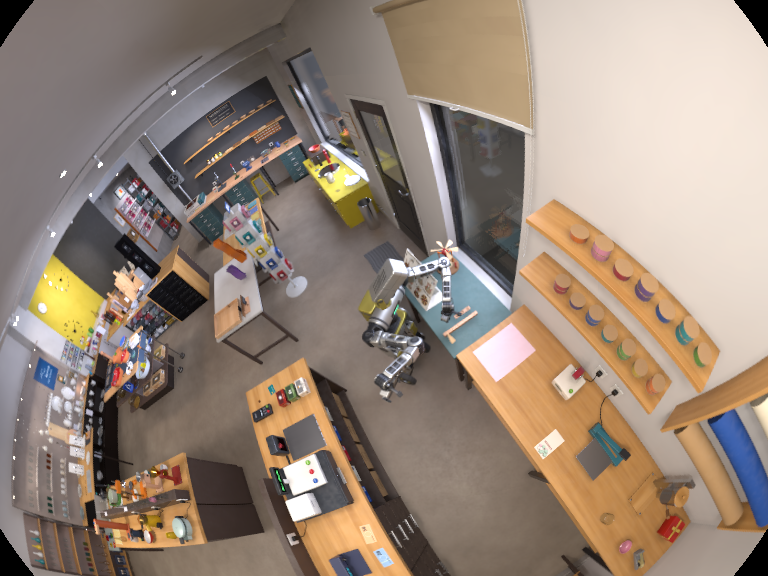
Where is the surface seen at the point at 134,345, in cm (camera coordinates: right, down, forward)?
(-406.2, 93.6, 306.0)

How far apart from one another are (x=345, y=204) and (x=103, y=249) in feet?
22.910

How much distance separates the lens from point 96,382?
3428mm

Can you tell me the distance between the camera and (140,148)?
3.815m

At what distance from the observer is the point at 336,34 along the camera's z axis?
5.075 feet

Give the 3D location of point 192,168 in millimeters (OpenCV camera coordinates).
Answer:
(-4489, -2801, 4873)

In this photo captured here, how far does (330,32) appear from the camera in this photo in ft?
5.214

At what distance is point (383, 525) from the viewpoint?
129.0 cm

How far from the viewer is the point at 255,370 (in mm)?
3237

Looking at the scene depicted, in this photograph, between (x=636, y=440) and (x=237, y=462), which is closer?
(x=636, y=440)

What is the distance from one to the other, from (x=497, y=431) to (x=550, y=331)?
3.645 feet

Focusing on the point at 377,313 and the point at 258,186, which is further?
the point at 258,186

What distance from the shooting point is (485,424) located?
2.142m

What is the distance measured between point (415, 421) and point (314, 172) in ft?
14.373

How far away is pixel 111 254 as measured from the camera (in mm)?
4721

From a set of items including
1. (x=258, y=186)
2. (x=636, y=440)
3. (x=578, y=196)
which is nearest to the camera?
(x=578, y=196)

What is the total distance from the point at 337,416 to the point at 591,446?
192.1 centimetres

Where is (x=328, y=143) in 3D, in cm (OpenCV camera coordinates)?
(-118.5, -308.4, 519.1)

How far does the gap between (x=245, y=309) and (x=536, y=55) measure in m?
3.138

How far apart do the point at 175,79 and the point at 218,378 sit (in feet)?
13.575

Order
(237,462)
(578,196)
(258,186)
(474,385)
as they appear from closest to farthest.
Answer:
(578,196), (474,385), (237,462), (258,186)

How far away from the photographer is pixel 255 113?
15.856 ft
